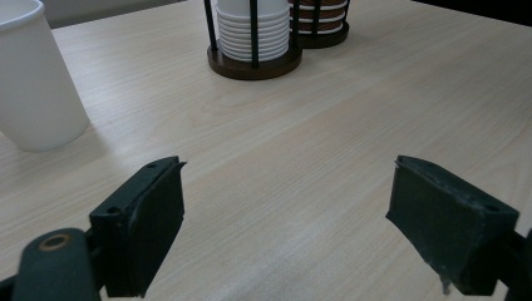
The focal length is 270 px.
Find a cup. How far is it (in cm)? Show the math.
Pixel: (43, 116)
Opposite edges: (44, 18), (44, 149)
Size in the image = 149 - 18 = 131 px
Real size ~ 9.4 cm
Distance from the camera = focal length * real size / size in the image = 270 * 9.4 / 131 = 19.4 cm
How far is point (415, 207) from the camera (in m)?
0.08
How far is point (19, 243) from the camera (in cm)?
15.2
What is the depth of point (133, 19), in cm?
43.1
